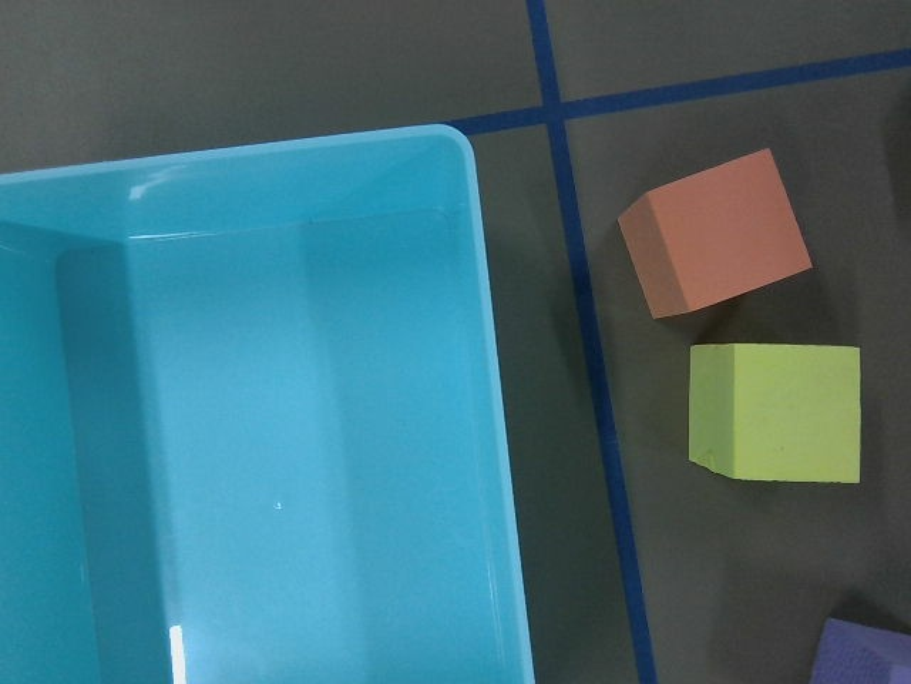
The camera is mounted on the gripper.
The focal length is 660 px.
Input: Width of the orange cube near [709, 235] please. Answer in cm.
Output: Approximately 8.0 cm.
